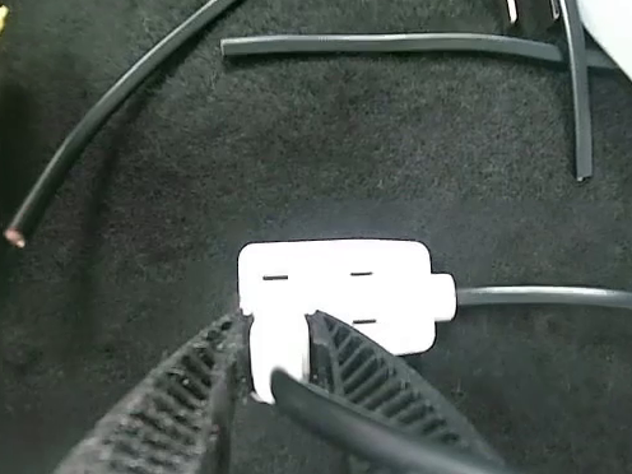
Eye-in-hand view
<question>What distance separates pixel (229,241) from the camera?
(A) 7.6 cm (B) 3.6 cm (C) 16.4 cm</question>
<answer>(C) 16.4 cm</answer>
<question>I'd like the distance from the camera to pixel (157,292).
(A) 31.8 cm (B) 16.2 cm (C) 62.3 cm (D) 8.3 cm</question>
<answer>(B) 16.2 cm</answer>
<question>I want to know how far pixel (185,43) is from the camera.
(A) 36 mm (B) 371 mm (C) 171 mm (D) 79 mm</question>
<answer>(C) 171 mm</answer>
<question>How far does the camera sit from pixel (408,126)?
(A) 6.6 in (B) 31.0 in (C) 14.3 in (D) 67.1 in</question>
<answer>(A) 6.6 in</answer>
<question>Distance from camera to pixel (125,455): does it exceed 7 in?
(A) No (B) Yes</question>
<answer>(A) No</answer>
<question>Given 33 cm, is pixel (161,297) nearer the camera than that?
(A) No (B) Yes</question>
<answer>(B) Yes</answer>
